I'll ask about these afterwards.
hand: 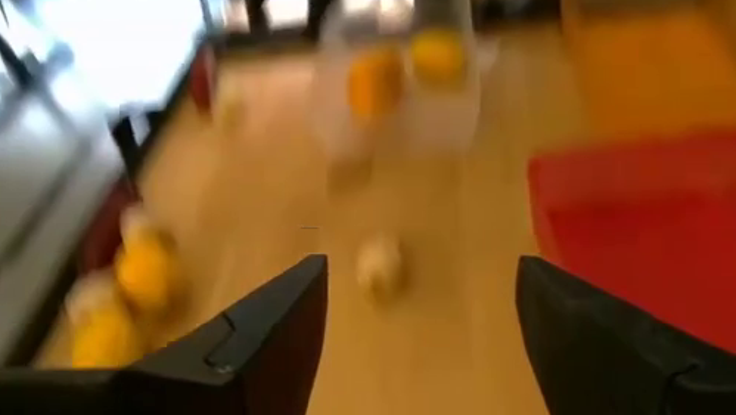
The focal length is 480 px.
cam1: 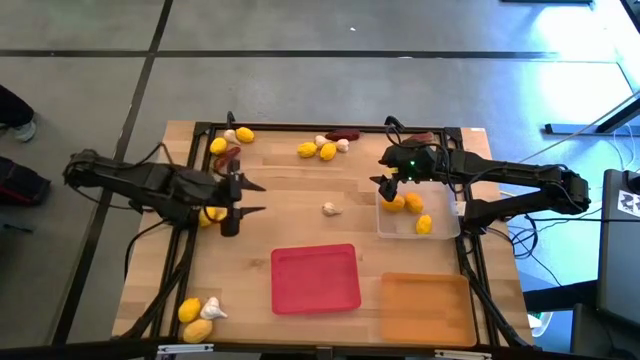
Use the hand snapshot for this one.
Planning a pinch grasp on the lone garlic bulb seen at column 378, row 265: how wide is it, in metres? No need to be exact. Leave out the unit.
0.04
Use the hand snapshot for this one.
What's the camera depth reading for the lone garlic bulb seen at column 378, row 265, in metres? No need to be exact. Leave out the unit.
0.39
